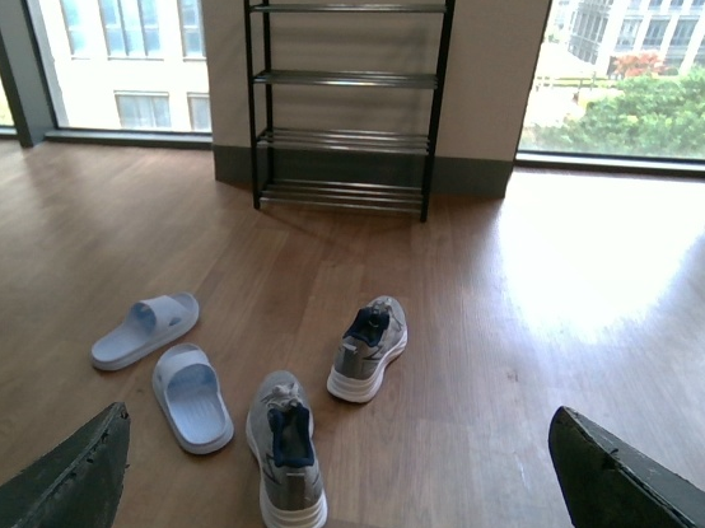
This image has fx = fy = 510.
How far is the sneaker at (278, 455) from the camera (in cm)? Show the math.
Actual size ≈ 7.2 cm
Edge pixels: (257, 460), (314, 449)
Size in the image = sqrt((314 - 257)^2 + (460 - 449)^2) = 58 px
Depth = focal length * actual size / size in the image = 510 * 7.2 / 58 = 63.3 cm
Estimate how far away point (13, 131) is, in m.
2.19
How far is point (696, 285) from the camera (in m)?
1.15
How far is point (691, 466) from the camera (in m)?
0.70
